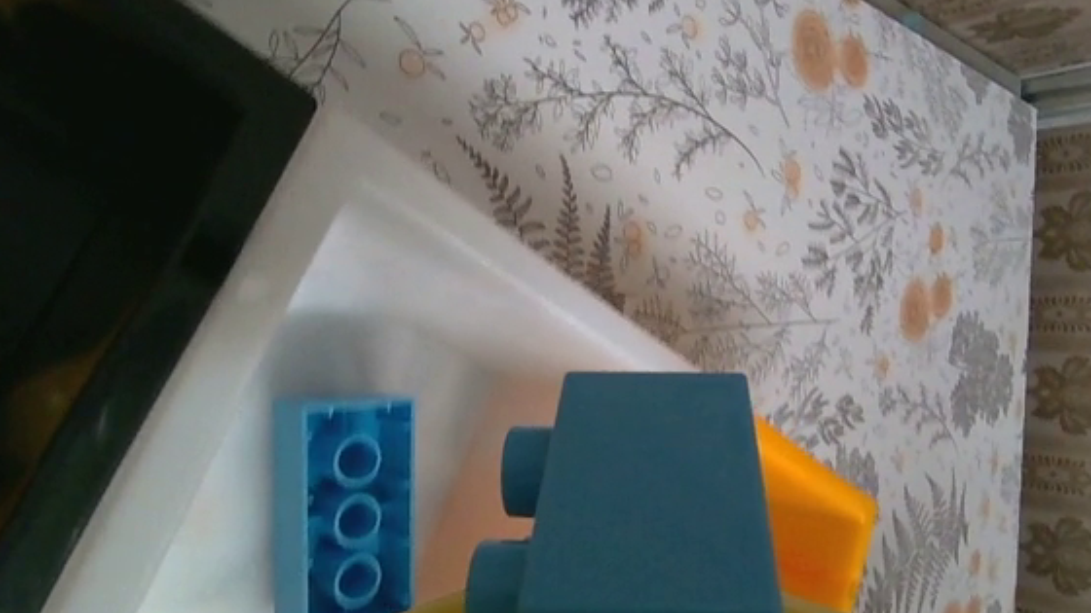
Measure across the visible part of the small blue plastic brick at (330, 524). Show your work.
True span ≈ 3.5 cm
Opposite edges: (275, 524), (412, 524)
Apparent span = 412 - 275 = 137 px
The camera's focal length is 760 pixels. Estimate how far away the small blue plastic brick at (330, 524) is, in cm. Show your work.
Depth = focal length × true span / apparent span = 760 × 3.5 / 137 = 19.4 cm
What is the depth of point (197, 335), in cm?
12.3
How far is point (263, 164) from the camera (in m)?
0.13
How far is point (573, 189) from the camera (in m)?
0.28
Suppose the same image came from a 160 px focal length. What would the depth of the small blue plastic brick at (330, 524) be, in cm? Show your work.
Depth = focal length × true span / apparent span = 160 × 3.5 / 137 = 4.1 cm
